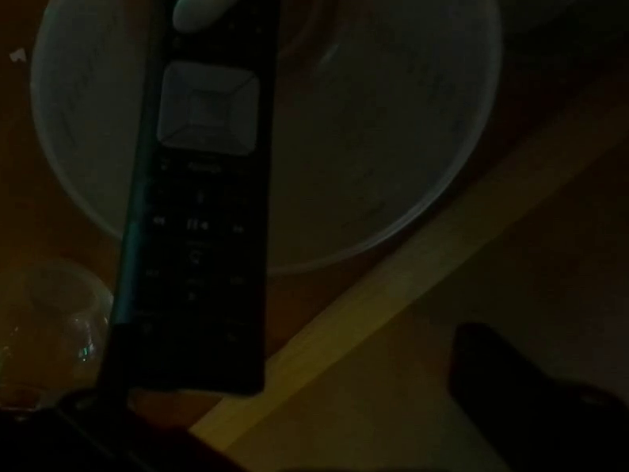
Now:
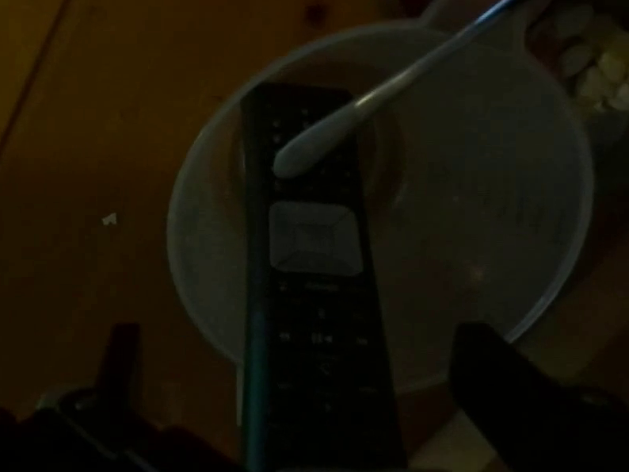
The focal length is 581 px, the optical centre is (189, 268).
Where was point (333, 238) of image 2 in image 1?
[229, 109]
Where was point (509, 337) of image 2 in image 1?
[394, 227]
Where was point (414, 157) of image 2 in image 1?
[353, 4]
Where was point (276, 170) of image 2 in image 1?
[175, 22]
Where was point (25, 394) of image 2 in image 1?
out of view
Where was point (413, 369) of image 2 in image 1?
[300, 250]
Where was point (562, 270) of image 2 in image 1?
[456, 164]
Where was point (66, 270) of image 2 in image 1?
out of view
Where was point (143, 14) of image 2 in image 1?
out of view
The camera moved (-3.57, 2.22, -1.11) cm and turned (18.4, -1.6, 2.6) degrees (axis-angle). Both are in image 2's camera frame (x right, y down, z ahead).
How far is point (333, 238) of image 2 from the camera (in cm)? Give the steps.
Same point in image 1: (229, 109)
Lens distortion: small
With the camera's turn undone = (229, 109) rotated by (-18.4, 1.6, -2.6) degrees = (241, 297)
Parallax in x = 241 − 333 = -92 px
Pixels from centre = 241 − 189 = 52 px
Depth = (focal length × move right − pixels from centre × move ahead) / parallax = (581 × (-3.57) − 52 × (-1.11)) / (-92) = (-2074.17 − (-57.72)) / (-92) = -2016.45 / (-92) = 21.9 cm
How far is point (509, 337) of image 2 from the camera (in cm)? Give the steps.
Same point in image 1: (394, 227)
Lens distortion: small
With the camera's turn undone = (394, 227) rotated by (-18.4, 1.6, -2.6) degrees = (421, 407)
Parallax in x = 421 − 509 = -88 px
Pixels from centre = 421 − 189 = 232 px
Depth = (focal length × move right − pixels from centre × move ahead) / parallax = (581 × (-3.57) − 232 × (-1.11)) / (-88) = (-2074.17 − (-257.52)) / (-88) = -1816.65 / (-88) = 20.6 cm
